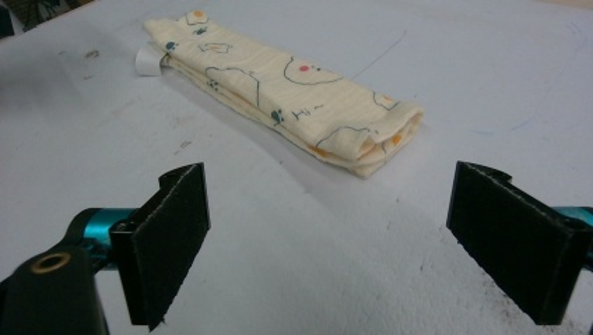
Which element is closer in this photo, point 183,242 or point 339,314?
point 183,242

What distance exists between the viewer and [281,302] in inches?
6.17

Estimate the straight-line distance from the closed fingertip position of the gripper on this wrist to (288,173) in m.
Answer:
0.097

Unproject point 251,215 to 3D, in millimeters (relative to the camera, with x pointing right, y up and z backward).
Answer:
(-28, -30, -192)

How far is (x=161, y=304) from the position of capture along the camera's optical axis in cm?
7.2

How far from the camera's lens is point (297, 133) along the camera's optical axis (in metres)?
0.206

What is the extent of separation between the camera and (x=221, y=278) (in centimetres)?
16.9

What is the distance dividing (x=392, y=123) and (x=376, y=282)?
97 millimetres

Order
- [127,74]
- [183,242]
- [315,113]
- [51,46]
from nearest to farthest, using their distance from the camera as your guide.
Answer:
[183,242], [315,113], [127,74], [51,46]

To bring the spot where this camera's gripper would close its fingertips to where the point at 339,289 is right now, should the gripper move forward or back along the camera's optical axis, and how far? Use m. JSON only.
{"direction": "forward", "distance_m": 0.044}

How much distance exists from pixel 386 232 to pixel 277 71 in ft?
0.508

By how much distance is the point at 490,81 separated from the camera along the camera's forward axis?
0.780ft

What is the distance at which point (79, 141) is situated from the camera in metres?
0.264

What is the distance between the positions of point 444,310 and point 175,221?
0.132m

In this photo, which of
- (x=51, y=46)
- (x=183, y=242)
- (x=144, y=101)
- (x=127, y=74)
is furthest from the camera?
(x=51, y=46)

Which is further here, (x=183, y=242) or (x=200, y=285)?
(x=200, y=285)

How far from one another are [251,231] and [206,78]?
6.16 inches

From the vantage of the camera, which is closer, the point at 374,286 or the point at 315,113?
the point at 374,286

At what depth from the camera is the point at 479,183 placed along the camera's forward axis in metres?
0.085

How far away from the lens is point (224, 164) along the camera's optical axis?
0.222 m

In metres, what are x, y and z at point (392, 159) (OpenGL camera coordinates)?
(0.065, 0.006, -0.204)

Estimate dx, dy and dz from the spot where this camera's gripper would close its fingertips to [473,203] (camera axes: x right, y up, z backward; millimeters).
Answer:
(43, -2, 24)

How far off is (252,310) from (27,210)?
193 mm

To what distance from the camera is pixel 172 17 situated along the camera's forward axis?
401 mm

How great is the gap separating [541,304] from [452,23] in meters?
0.305

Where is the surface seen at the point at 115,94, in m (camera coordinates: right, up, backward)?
(-0.180, 0.074, -0.302)

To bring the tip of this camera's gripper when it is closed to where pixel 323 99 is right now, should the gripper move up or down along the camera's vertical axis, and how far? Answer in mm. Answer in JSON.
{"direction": "up", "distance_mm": 58}
